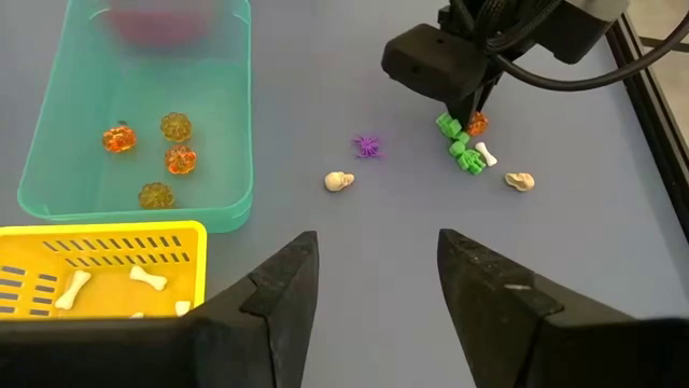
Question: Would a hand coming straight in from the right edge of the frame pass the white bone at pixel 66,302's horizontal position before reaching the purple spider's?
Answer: No

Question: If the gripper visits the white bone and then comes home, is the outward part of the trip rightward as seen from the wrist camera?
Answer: No

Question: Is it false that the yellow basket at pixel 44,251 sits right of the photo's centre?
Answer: Yes

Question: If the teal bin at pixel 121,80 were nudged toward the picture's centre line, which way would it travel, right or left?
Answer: Right

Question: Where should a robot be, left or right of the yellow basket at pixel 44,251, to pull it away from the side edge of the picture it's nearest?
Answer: Right

